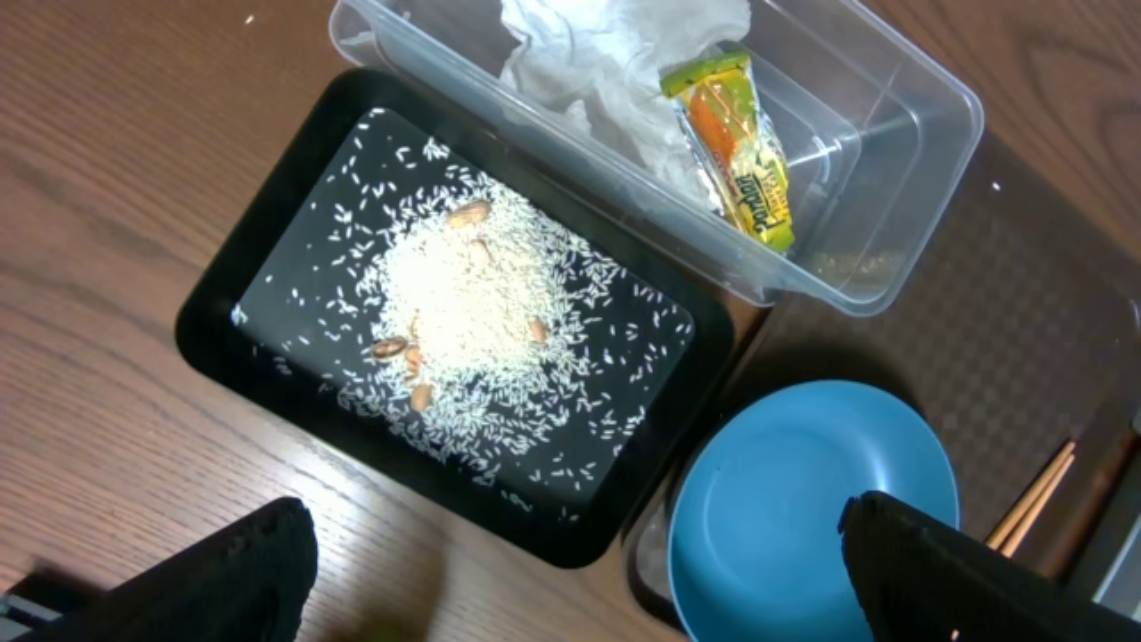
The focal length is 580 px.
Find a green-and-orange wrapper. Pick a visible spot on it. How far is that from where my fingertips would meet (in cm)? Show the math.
Where the fingertips would meet: pixel (569, 527), depth ≈ 9.5 cm
Green-and-orange wrapper: pixel (710, 90), depth ≈ 32.9 cm
Forward = object depth - fingertip depth = 32.9 - 9.5 = 23.4 cm
Right of the fingertips ≈ 7.8 cm
Down from the fingertips ≈ -16.6 cm
Distance = √(forward² + right² + down²) = √(23.4² + 7.8² + (-16.6)²) = 29.7 cm
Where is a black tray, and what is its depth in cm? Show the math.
Location: (239, 359)
Opposite edges: (257, 195), (674, 450)
Size in the image = √((674 - 257)² + (450 - 195)²) = 489 px
Actual size ≈ 29.8 cm
Distance from the camera = focal length · actual size / size in the image = 580 · 29.8 / 489 = 35.3 cm
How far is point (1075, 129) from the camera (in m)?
0.43
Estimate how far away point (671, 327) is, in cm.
38.3
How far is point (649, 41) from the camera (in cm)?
32.4
